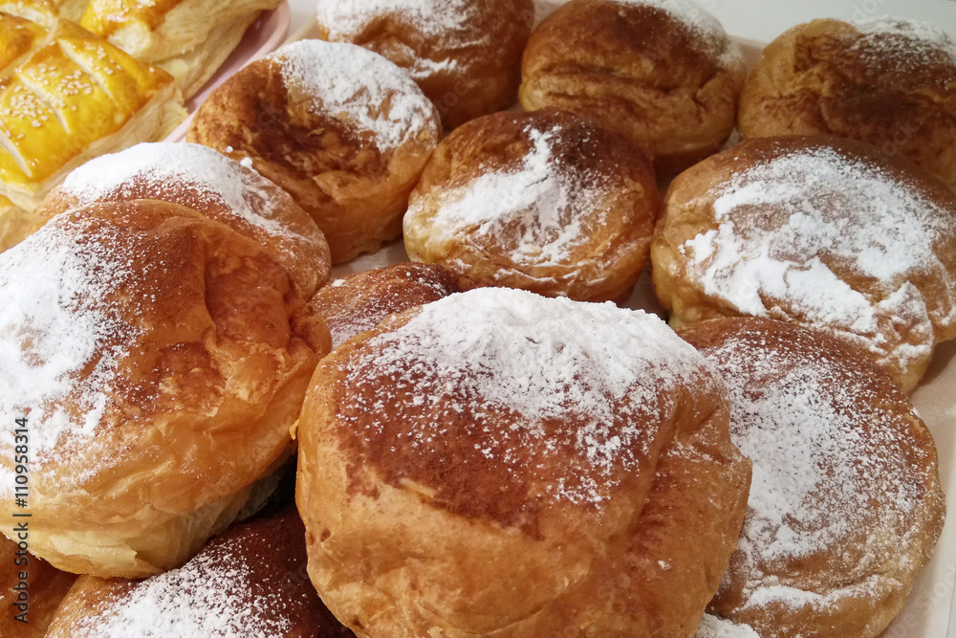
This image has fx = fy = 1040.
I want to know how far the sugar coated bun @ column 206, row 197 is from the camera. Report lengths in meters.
0.355 meters
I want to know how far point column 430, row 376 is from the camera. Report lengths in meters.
0.265 meters
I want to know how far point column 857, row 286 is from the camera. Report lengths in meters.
0.347 meters
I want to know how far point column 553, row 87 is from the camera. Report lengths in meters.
0.432 meters
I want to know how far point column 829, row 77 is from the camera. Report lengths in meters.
0.410 meters
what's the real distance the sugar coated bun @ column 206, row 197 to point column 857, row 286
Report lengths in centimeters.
22.2 centimeters
